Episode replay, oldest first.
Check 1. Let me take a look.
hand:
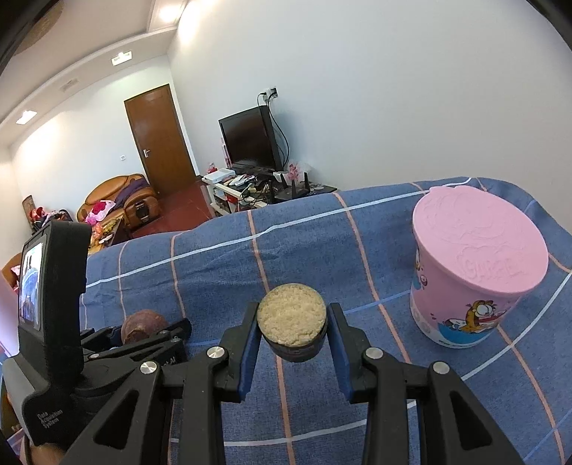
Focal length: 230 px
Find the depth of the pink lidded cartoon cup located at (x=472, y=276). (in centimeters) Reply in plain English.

The pink lidded cartoon cup located at (x=472, y=276) sits about 8.3 cm away.

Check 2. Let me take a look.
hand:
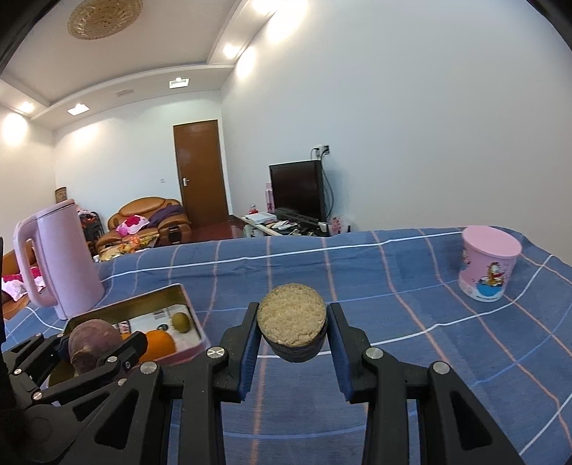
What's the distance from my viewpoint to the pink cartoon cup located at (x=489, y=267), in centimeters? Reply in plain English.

Roughly 21.1 cm from the viewpoint.

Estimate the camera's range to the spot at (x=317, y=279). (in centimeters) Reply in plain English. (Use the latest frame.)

Looks like 33.2 cm.

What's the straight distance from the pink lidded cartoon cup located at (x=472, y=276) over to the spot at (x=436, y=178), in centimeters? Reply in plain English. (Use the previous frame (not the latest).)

Roughly 84.8 cm.

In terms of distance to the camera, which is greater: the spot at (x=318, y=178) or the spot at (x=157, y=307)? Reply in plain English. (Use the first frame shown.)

The spot at (x=318, y=178).

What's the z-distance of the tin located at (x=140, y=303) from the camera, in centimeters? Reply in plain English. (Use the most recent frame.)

The depth is 26.6 cm.

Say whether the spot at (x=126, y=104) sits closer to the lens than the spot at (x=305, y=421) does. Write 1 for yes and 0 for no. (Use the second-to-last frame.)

0

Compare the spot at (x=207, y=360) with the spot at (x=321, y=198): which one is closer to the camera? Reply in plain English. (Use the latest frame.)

The spot at (x=207, y=360) is nearer.

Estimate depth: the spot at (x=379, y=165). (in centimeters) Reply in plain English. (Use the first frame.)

95.2 cm or so.

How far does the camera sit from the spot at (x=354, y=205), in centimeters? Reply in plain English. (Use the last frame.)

148.1 cm or so.

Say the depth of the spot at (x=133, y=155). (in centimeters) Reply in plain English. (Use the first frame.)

Around 317.1 cm.

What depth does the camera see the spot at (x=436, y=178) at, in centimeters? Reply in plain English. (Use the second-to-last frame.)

Close to 73.2 cm.

